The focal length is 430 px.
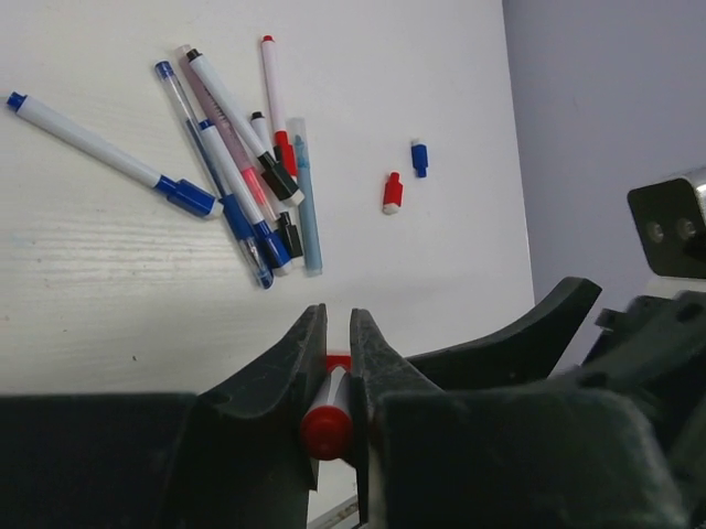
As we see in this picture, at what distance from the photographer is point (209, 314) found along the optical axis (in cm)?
26.1

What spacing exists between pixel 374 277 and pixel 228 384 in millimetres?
300

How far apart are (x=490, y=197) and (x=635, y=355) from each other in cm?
48.2

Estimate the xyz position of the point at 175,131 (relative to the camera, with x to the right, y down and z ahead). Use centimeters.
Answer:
(-10.7, -8.3, 25.5)

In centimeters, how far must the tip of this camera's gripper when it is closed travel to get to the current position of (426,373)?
5.2

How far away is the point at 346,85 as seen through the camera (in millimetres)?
378

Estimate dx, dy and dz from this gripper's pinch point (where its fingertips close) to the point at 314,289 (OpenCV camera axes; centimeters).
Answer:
(-2.5, -0.2, 17.8)

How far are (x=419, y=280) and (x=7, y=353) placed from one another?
0.331 metres

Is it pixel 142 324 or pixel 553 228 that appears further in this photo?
pixel 553 228

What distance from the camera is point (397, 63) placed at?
1.455 ft

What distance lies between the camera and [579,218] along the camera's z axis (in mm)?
681

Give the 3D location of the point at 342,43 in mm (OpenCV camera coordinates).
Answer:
(-12, -201, 380)

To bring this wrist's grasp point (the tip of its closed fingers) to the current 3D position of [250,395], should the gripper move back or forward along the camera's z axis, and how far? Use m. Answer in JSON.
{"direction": "back", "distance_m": 0.073}

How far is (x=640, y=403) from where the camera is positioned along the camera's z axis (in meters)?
0.123

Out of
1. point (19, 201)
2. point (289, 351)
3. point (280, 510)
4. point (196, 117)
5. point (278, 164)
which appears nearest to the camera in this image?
point (280, 510)

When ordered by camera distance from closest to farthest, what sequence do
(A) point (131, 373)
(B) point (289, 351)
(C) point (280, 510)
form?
(C) point (280, 510) → (B) point (289, 351) → (A) point (131, 373)

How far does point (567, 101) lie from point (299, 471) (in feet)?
2.508

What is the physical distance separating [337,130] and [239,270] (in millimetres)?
157

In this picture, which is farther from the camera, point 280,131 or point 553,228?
point 553,228

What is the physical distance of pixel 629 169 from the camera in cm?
63.7

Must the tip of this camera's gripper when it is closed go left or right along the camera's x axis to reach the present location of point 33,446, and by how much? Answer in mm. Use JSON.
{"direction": "left", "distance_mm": 18}

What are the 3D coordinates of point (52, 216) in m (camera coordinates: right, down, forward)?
(-0.145, -0.026, 0.204)

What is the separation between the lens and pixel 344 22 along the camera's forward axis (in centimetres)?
38.5

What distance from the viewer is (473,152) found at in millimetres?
558

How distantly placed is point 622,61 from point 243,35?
0.607 m

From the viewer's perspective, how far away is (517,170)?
2.206 feet

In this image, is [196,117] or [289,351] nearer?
[289,351]
